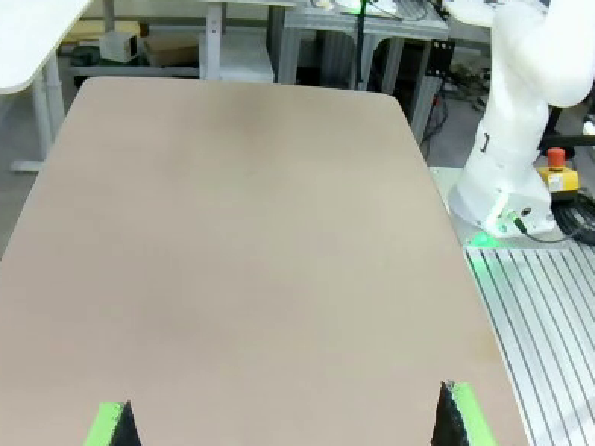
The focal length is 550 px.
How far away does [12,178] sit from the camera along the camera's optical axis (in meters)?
2.183

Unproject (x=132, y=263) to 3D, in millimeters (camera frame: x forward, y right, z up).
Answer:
(638, -197, -48)

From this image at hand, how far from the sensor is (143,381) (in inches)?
20.40

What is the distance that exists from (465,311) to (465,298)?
0.025m

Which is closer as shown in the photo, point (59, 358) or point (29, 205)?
point (59, 358)

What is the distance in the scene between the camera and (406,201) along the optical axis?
800mm

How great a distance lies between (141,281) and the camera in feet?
2.029

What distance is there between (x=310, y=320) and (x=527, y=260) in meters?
0.538

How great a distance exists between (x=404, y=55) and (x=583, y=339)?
184.4 cm

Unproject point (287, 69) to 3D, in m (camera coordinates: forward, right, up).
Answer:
(2.037, -0.031, 0.584)

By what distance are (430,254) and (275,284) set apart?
0.721 feet

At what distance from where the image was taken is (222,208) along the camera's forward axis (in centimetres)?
73.3

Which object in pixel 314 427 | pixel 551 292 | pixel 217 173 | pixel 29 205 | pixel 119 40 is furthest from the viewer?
pixel 119 40

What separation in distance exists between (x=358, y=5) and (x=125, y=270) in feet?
5.369

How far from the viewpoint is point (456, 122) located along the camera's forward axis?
280.4 cm

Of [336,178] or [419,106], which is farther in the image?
[419,106]

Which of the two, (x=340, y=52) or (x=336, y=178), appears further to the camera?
(x=340, y=52)

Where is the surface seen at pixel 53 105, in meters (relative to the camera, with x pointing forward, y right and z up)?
(1.349, -0.644, 0.320)

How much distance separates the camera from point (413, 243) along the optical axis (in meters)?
0.730

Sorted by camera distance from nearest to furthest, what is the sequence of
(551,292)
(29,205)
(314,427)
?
(314,427) → (29,205) → (551,292)

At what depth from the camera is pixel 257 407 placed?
51.6cm

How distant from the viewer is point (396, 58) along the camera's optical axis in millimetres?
2232

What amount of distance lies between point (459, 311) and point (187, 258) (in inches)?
13.30
